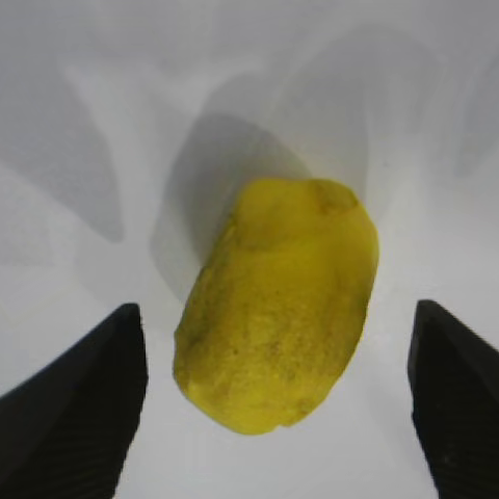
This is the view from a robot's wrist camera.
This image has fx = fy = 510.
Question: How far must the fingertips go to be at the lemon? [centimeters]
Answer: 1.0 cm

